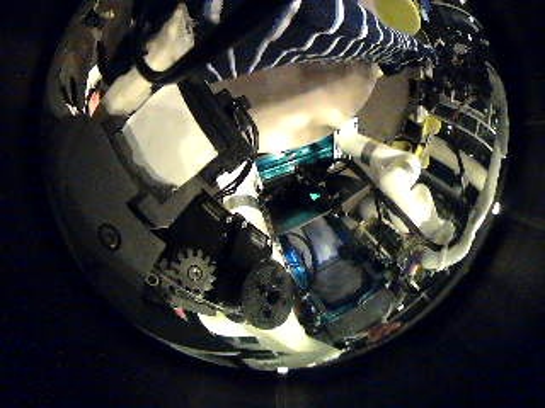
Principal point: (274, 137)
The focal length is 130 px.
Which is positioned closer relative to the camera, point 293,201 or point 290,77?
point 290,77

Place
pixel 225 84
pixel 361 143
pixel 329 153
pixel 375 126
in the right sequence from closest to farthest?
pixel 225 84 < pixel 361 143 < pixel 329 153 < pixel 375 126

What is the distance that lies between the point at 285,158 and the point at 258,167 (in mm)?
101

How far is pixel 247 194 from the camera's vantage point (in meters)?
0.31

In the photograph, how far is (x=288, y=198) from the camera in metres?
0.49

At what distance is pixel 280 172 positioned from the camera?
0.47 m

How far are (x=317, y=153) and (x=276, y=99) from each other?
0.30 metres

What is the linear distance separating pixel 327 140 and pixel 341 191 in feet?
0.66

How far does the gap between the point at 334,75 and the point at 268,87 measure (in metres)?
0.21

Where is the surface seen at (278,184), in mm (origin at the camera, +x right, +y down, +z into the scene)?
(15, 182, 484)

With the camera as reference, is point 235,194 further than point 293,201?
No

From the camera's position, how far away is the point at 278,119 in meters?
0.33

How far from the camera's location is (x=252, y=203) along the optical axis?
29.2cm

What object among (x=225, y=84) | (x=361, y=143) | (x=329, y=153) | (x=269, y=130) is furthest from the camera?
(x=329, y=153)

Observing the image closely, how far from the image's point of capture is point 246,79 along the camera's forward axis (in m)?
0.27

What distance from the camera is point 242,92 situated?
281mm

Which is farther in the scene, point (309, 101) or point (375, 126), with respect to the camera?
point (375, 126)

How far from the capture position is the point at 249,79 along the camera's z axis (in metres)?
0.28

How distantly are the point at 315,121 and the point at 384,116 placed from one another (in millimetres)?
2062

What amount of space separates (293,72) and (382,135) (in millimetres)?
2301

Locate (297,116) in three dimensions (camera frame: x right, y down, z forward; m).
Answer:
(0.061, -0.057, 0.344)

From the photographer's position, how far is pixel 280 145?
0.36 meters

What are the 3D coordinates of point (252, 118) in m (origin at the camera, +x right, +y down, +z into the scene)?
(-0.052, -0.047, 0.308)
